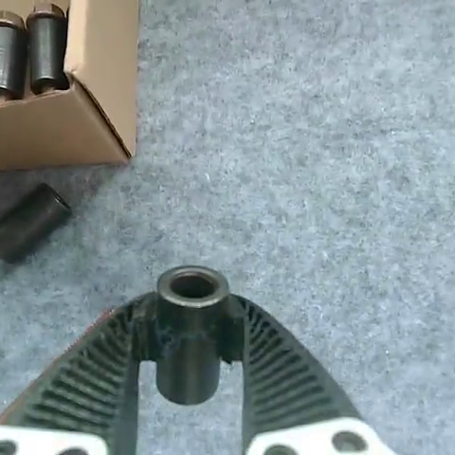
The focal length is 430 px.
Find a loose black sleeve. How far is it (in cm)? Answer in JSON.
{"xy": [26, 223], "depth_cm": 18.0}
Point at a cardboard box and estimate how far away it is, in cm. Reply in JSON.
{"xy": [26, 128], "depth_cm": 15.6}
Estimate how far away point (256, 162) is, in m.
0.19
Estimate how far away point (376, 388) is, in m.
0.16
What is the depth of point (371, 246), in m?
0.18
